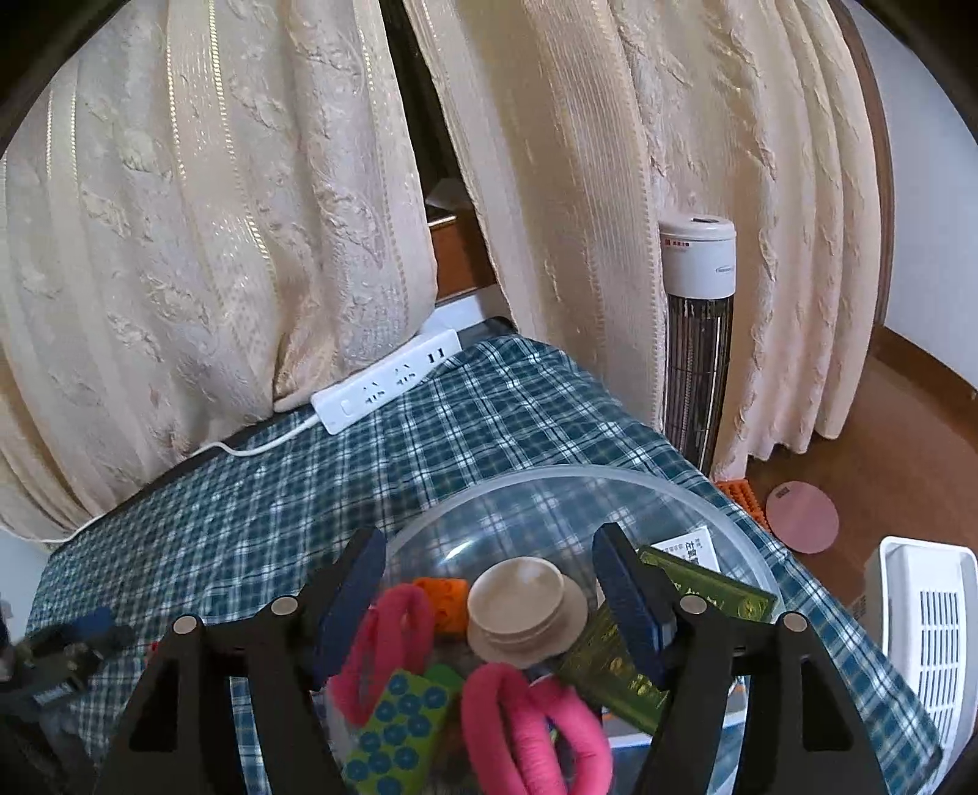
* **the white power strip @ <341, 404> real width:** 46 millimetres
* **the white power strip @ <341, 404> depth (from camera):** 392 millimetres
